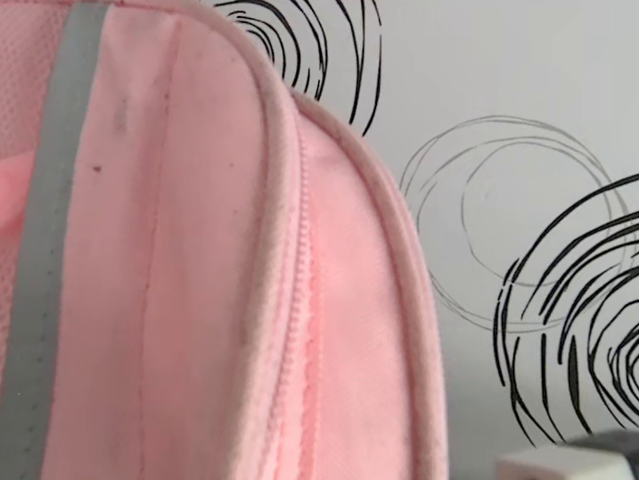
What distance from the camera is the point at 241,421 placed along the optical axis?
0.295 feet

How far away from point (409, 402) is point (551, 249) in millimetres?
521

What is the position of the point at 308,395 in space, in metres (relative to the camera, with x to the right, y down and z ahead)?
(-0.003, 0.027, 0.111)

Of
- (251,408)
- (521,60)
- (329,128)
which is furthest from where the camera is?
(521,60)

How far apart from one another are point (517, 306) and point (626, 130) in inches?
6.86

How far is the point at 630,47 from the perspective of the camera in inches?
21.57

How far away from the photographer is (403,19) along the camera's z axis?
1.957 feet

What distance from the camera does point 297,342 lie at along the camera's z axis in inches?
4.26

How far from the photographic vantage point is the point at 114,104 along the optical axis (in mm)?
142

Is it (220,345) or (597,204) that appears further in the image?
(597,204)

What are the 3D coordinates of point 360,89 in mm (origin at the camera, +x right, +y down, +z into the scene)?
(36, -143, 626)

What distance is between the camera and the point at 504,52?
1.892 ft

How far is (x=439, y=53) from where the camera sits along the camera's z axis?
1.949 feet

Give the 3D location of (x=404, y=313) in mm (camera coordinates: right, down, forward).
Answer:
(16, 14, 128)

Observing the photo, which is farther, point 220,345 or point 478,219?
point 478,219

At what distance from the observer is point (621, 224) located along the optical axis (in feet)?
1.91

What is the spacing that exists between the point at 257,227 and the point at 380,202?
0.113 ft

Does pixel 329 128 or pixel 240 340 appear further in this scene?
pixel 329 128

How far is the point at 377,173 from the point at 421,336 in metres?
0.03

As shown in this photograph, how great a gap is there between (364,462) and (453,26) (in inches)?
20.99

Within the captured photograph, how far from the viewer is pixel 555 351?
24.70 inches

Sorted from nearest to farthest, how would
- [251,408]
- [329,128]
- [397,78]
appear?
[251,408] < [329,128] < [397,78]

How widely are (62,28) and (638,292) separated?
1.857 ft
